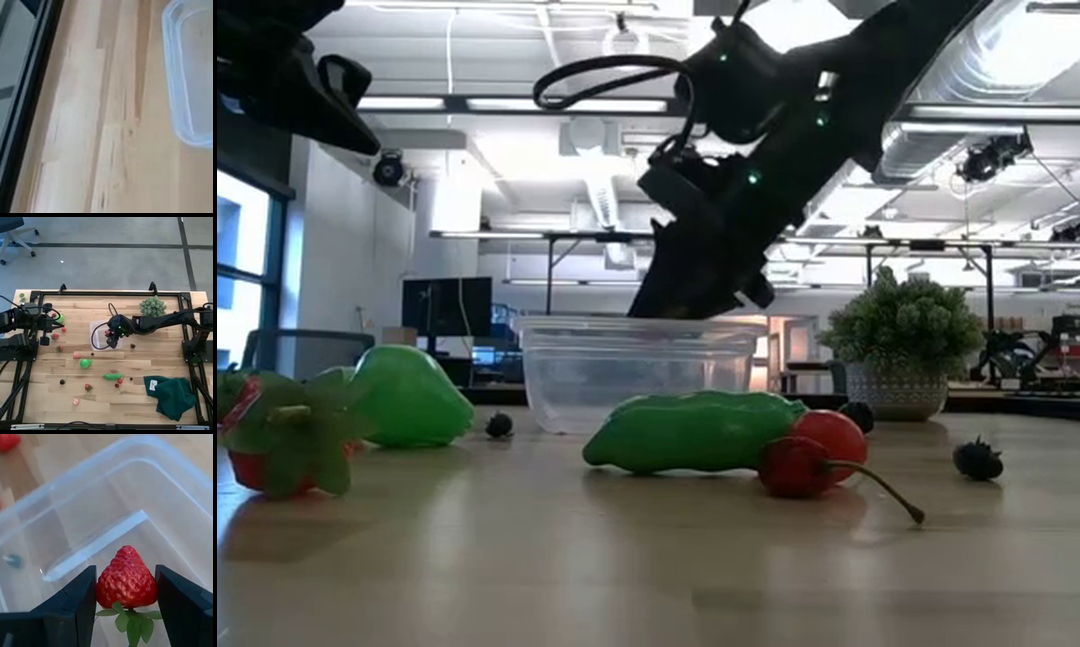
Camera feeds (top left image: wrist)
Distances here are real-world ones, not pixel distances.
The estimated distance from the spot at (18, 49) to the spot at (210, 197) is 230.9 cm.
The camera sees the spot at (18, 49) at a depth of 253.6 cm.
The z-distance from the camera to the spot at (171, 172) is 36.0 cm.
